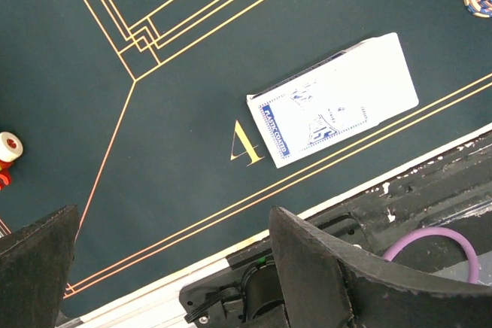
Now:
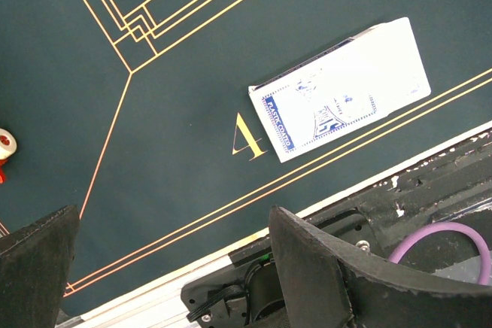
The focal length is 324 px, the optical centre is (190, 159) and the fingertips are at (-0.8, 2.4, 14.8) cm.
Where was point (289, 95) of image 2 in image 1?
[285, 104]
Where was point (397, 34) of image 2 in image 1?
[386, 48]
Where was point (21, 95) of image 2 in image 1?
[29, 100]
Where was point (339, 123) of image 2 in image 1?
[332, 130]
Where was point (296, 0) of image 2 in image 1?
[292, 15]
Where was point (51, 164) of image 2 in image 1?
[56, 167]
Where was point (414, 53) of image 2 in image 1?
[403, 66]
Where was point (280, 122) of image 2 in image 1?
[276, 129]
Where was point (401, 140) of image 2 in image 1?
[391, 148]
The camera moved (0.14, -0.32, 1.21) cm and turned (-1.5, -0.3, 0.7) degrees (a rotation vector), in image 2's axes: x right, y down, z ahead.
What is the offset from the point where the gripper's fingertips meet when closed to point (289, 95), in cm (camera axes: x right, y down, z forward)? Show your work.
Same point in image 1: (285, 104)
Lens distortion: small
Corrected for the turn = (285, 104) rotated by (1.5, 0.3, -0.7) degrees = (287, 94)
Shift in x = 287 − 289 = -2 px, too small to triangulate
Estimated depth ≈ 25.6 cm
Right of the camera = (x − centre x) × depth ÷ focal length = (289 − 190) × 25.6 ÷ 324 = 7.8 cm
Down from the camera = (y − centre y) × depth ÷ focal length = (95 − 159) × 25.6 ÷ 324 = -5.1 cm
Offset = (right, down, depth) − fingertips = (7.8, -5.1, 25.6) − (-0.8, 2.4, 14.8) = (8.6, -7.5, 10.8) cm
If I closed now, would that point be between the fingertips? no
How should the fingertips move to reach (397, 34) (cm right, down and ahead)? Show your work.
Same point in image 1: (386, 48)
Lens distortion: small
Corrected for the turn = (386, 48) rotated by (1.5, 0.3, -0.7) degrees = (389, 36)
Shift in x = 389 − 397 = -8 px, too small to triangulate
Estimated depth ≈ 23.6 cm
Right of the camera ≈ 15.3 cm
Down from the camera ≈ -9.2 cm
Offset = (right, down, depth) − fingertips = (15.3, -9.2, 23.6) − (-0.8, 2.4, 14.8) = (16.1, -11.6, 8.8) cm
If I closed now, would that point be between the fingertips? no
